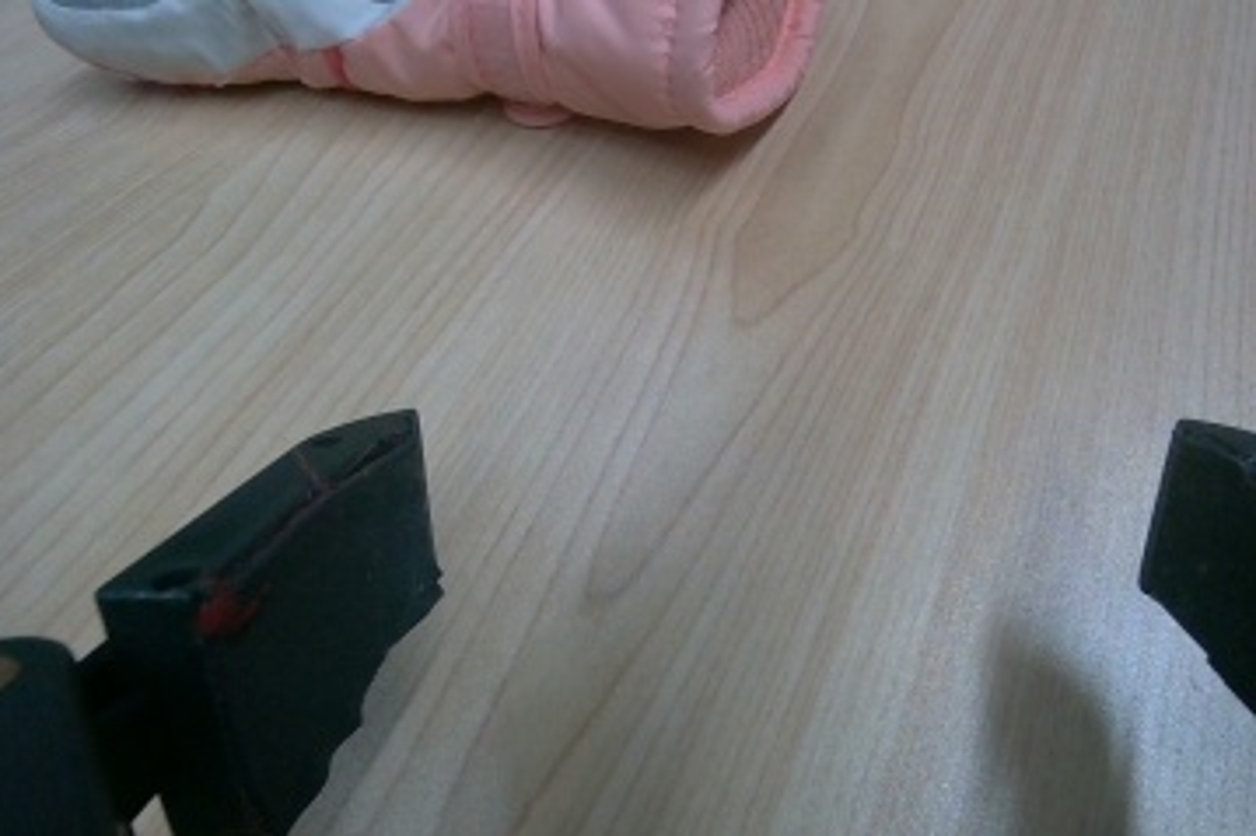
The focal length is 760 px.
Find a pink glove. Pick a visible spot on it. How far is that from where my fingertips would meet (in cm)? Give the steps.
Where the fingertips would meet: pixel (786, 463), depth ≈ 11.2 cm
Pink glove: pixel (641, 61), depth ≈ 14.7 cm
Forward = object depth - fingertip depth = 14.7 - 11.2 = 3.5 cm
Right of the fingertips ≈ -2.5 cm
Down from the fingertips ≈ -7.6 cm
Distance = √(forward² + right² + down²) = √(3.5² + (-2.5)² + (-7.6)²) = 8.7 cm
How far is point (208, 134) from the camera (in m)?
0.188
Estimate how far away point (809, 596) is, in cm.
11.2
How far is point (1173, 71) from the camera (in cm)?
18.2
